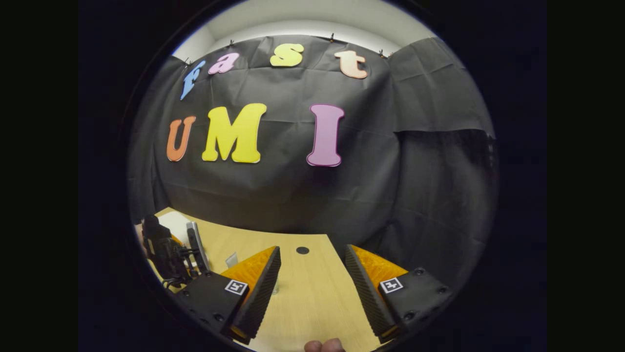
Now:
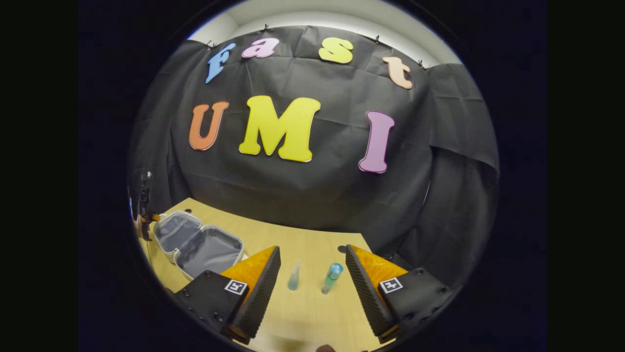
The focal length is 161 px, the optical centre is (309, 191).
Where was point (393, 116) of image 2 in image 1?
[343, 106]
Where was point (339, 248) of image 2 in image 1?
[299, 249]
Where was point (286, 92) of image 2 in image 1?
[238, 101]
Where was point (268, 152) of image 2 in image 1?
[224, 157]
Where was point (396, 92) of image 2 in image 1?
[347, 83]
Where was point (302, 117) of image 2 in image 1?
[250, 121]
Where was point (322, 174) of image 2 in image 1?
[270, 173]
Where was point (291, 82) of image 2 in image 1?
[243, 92]
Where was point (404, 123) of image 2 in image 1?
[356, 112]
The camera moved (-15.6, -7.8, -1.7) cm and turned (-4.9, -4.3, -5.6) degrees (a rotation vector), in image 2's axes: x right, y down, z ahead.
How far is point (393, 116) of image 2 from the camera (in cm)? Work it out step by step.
In image 1: (343, 106)
Lens distortion: too large to triangulate
Depth ≈ 67.1 cm
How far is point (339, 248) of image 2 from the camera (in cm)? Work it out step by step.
In image 1: (299, 249)
Lens distortion: too large to triangulate
Depth ≈ 69.8 cm
